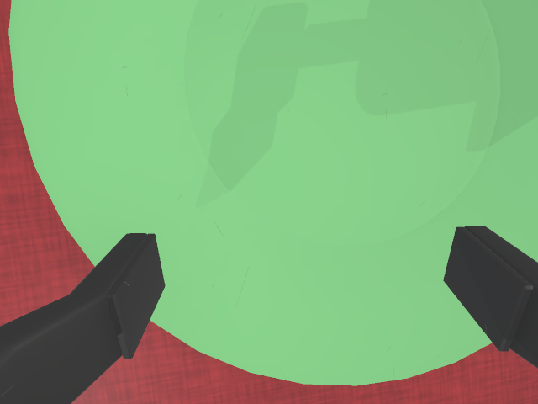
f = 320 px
Operator: What side-to-side motion aligns the claw with pixel (x=475, y=110)?
Robot: 8.6 centimeters right
Operator: In the wrist image, what vertical offset does the plate at (x=290, y=164) have from the end effector's pointing axis?
Robot: 1.6 centimeters up
Operator: Measure how far pixel (x=273, y=307) is from the gripper's fingertips.
Robot: around 4.0 centimeters
Operator: does pixel (x=277, y=264) fall within 1.6 centimeters of gripper tips
True or false?
Robot: false
Operator: Estimate how far from the lens the plate at (x=290, y=164) is.
Robot: around 13.8 centimeters
